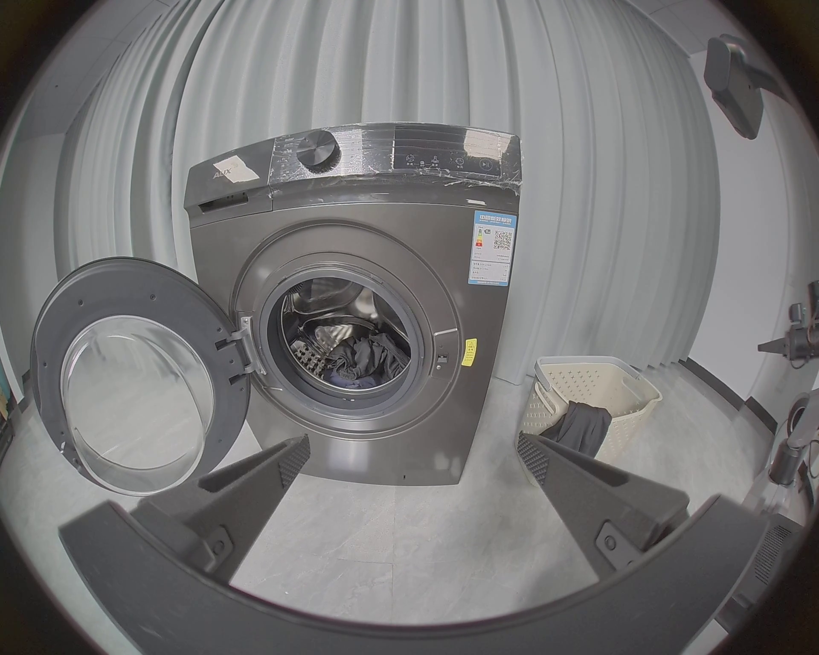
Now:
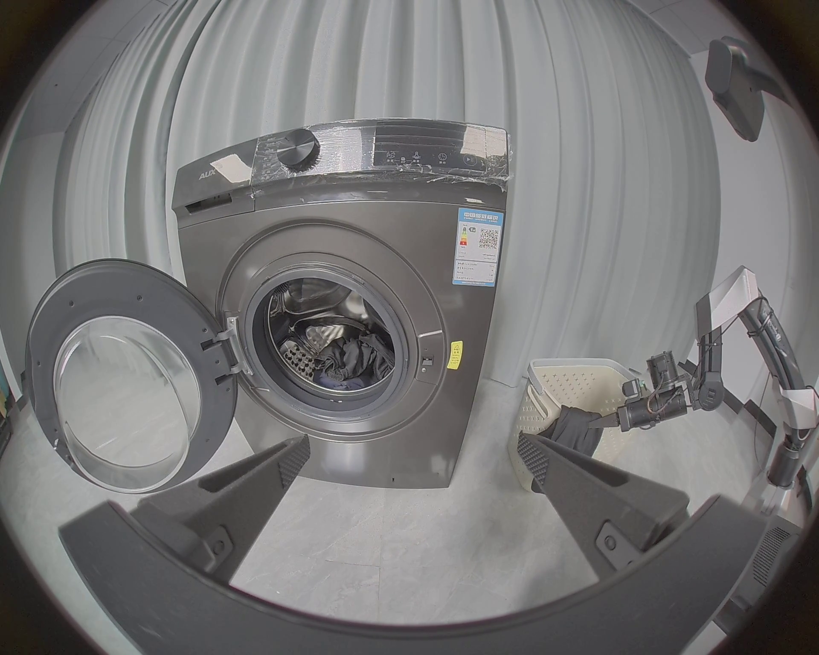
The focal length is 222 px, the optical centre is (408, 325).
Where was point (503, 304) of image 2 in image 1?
[509, 304]
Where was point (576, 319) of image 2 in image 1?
[579, 318]
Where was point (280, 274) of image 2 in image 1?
[296, 274]
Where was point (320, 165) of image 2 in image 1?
[340, 166]
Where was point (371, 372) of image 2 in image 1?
[382, 371]
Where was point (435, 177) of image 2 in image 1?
[453, 180]
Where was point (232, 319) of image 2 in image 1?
[246, 318]
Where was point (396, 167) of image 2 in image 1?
[415, 170]
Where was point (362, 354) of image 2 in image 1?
[373, 353]
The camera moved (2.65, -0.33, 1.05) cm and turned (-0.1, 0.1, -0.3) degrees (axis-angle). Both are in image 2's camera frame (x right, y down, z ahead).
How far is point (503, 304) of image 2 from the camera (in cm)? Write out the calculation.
Same point in image 1: (509, 304)
Lens distortion: small
Corrected for the turn = (509, 304) rotated by (0.1, -0.1, 0.3) degrees = (509, 304)
Shift in x = 509 − 503 = 6 px, too small to triangulate
Estimated depth ≈ 93.2 cm
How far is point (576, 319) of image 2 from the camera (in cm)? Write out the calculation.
Same point in image 1: (579, 318)
Lens distortion: too large to triangulate
Estimated depth ≈ 93.0 cm
